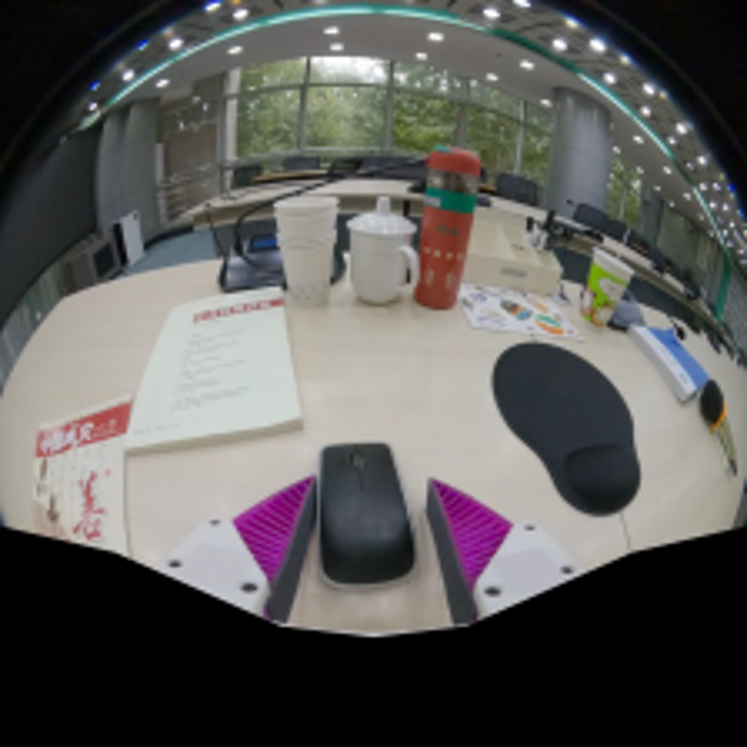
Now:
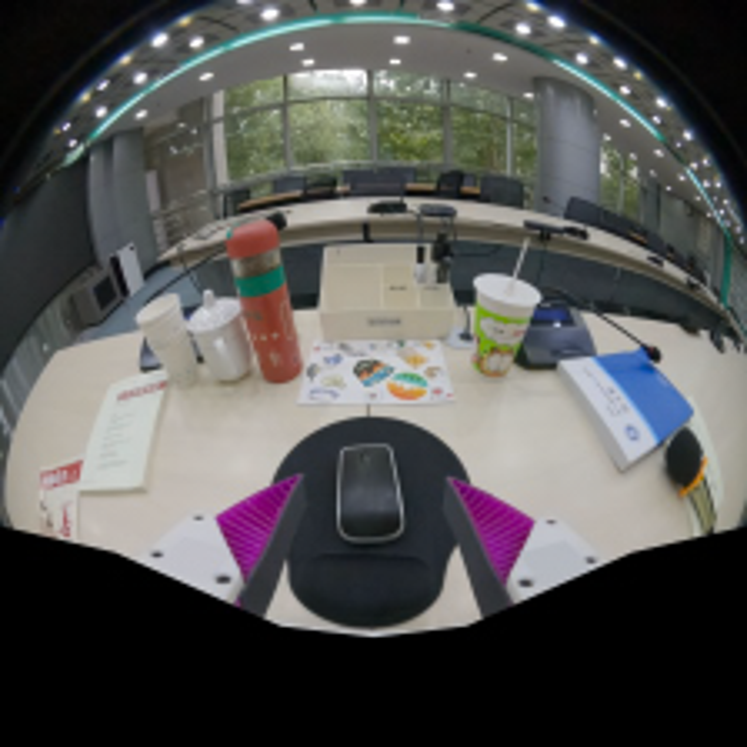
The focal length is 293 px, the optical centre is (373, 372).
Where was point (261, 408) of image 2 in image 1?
[435, 329]
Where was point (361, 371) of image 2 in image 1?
[509, 309]
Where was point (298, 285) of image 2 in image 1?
hidden
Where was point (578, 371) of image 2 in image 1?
[644, 333]
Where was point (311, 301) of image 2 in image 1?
hidden
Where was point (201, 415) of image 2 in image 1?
[358, 332]
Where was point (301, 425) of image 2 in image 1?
[487, 345]
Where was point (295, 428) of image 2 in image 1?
[482, 347]
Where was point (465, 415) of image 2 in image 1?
[594, 350]
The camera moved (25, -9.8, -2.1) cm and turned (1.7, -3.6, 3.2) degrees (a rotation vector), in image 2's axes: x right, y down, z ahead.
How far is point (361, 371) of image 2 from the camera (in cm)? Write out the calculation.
Same point in image 1: (509, 309)
Lens distortion: too large to triangulate
Depth ~ 42.8 cm
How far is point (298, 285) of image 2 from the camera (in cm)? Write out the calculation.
Same point in image 1: hidden, so can't triangulate
Depth ~ 188.2 cm
